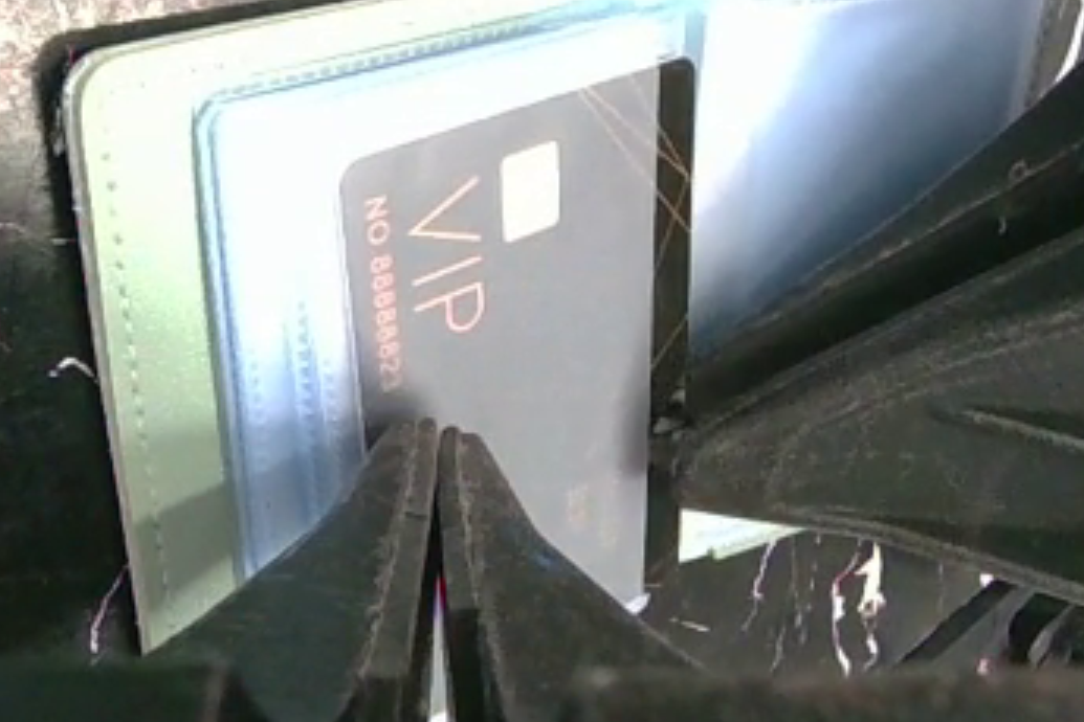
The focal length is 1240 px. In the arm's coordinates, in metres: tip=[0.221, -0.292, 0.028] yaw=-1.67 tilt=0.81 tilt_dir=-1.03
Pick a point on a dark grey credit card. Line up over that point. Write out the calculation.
Dark grey credit card: at (516, 240)
Spot straight below the gripper: (359, 407)
Gap right in the picture ~ 0.015 m
Gap up in the picture ~ 0.024 m
Picture right, in the arm's axes = (cos(yaw), sin(yaw)) = (cos(-1.67), sin(-1.67)) = (-0.099, -0.995)
Picture up, in the arm's axes = (-sin(yaw), cos(yaw)) = (0.995, -0.099)
Move = gap right * picture right + gap up * picture up = 0.015 * (-0.099, -0.995) + 0.024 * (0.995, -0.099) = (0.022, -0.017) m
Target = tip + move = (0.221, -0.292) + (0.022, -0.017) = (0.243, -0.309) m
Distance to move = sqrt(0.022**2 + (-0.017)**2) = 0.028 m
Lined up before moving (within 0.02 m)? 0.028 >= 0.02, so no
